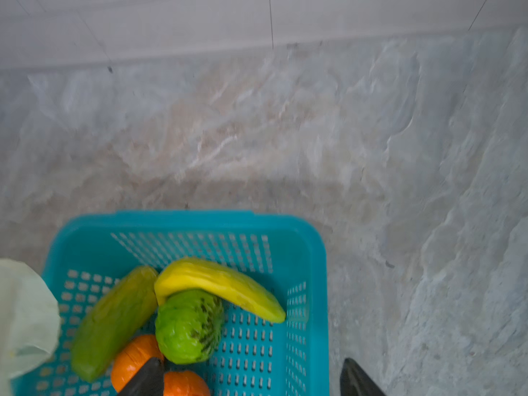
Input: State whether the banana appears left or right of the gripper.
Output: Left
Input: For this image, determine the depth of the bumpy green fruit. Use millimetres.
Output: Approx. 232 millimeters
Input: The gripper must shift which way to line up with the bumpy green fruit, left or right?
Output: Left
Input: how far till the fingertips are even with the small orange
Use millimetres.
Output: Approx. 108 millimeters
